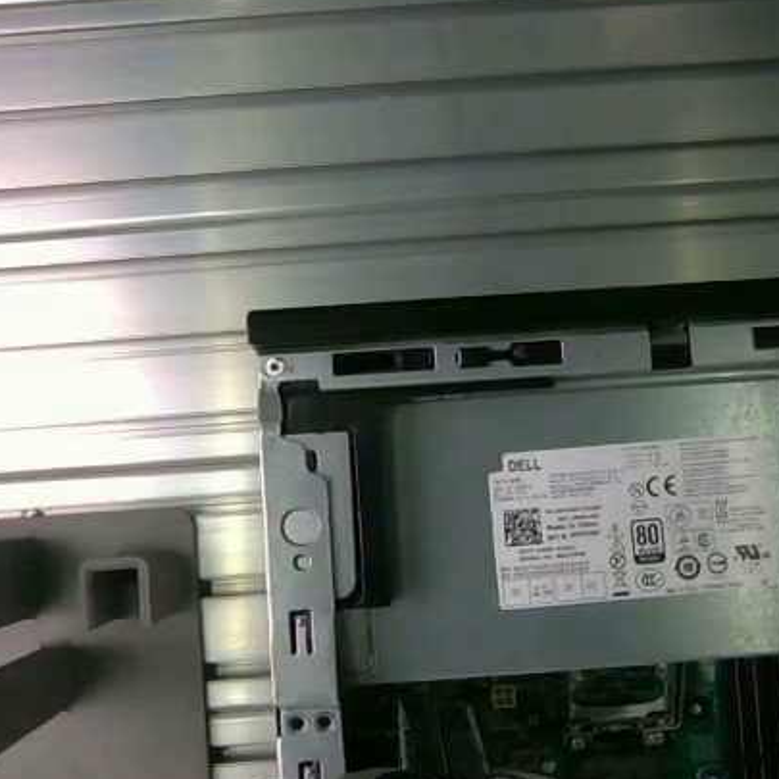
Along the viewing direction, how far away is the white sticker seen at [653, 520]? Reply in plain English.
The range from the camera to the white sticker seen at [653, 520] is 20.8 centimetres.
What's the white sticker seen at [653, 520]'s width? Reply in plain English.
The white sticker seen at [653, 520] measures 4.2 centimetres across.
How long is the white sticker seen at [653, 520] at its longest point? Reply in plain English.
Based on the photo, the length of the white sticker seen at [653, 520] is estimated at 7.7 centimetres.
